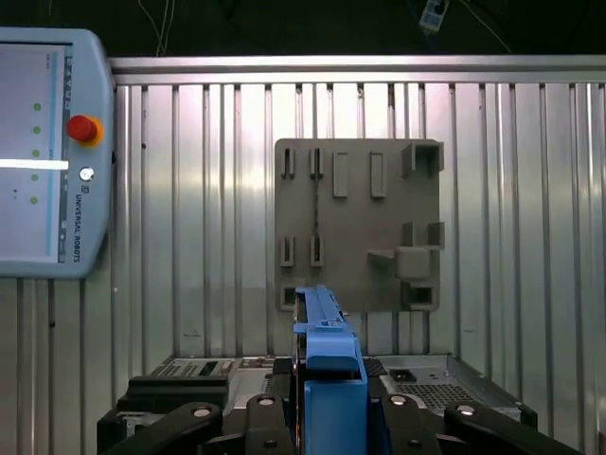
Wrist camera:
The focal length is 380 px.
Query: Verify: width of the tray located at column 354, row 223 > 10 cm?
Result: Yes.
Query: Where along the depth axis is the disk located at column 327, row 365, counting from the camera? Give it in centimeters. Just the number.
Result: 13
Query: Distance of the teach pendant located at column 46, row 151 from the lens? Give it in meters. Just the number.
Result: 0.45
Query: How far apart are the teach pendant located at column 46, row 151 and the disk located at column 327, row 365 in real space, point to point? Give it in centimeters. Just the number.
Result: 47
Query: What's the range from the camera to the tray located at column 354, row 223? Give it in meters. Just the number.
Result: 0.47
